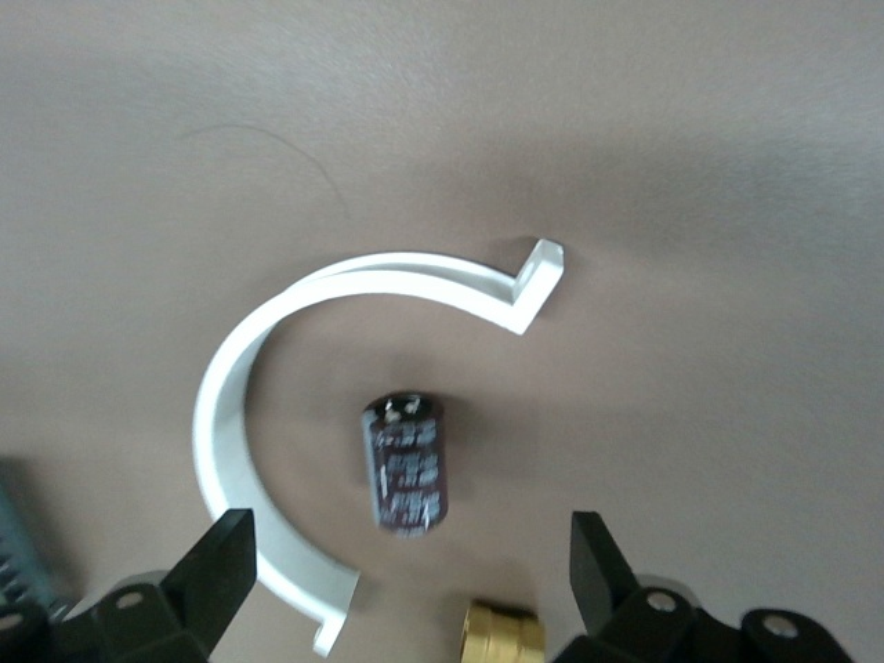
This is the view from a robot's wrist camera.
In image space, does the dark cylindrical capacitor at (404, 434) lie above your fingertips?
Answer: yes
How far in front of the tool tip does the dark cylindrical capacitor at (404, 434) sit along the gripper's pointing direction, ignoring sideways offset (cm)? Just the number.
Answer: 2.6
